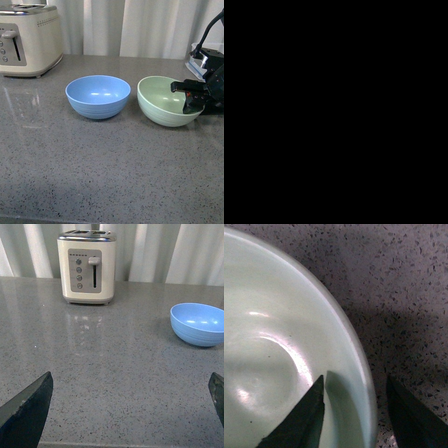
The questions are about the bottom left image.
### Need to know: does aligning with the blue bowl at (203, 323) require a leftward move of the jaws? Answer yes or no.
no

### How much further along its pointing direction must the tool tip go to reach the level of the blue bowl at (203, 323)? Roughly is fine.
approx. 0.32 m

